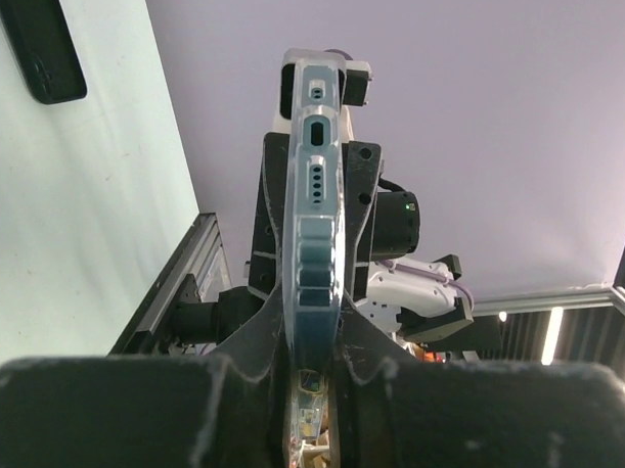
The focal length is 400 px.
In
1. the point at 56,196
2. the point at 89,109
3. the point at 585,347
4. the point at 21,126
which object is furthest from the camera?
the point at 585,347

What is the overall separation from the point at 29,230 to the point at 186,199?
389mm

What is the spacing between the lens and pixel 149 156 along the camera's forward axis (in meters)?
0.591

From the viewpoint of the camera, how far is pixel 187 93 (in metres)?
0.747

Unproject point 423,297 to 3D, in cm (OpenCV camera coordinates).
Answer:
(13.6, 7.8, 48.6)

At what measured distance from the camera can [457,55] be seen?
71.8cm

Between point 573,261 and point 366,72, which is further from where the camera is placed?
point 573,261

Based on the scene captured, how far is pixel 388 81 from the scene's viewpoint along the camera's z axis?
29.08 inches

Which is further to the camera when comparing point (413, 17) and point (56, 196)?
point (413, 17)

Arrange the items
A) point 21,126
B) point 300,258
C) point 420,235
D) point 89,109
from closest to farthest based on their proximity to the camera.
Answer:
point 300,258
point 21,126
point 89,109
point 420,235

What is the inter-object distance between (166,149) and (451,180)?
1.839ft

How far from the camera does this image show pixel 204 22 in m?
0.692

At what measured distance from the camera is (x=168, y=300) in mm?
582

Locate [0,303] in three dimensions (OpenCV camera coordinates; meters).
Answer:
(-0.240, 0.054, 0.306)

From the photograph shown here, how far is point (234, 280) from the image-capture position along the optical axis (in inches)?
37.58

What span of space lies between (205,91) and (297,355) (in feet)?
2.438

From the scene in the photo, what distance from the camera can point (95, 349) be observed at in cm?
41.8

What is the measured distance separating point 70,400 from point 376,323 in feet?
1.813

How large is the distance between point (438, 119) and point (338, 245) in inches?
30.06

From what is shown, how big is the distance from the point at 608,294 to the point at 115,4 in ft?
3.763

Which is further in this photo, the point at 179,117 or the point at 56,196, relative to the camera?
the point at 179,117

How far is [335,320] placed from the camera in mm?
88

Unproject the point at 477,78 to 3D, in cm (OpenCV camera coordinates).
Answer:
(30.6, -29.0, 73.7)
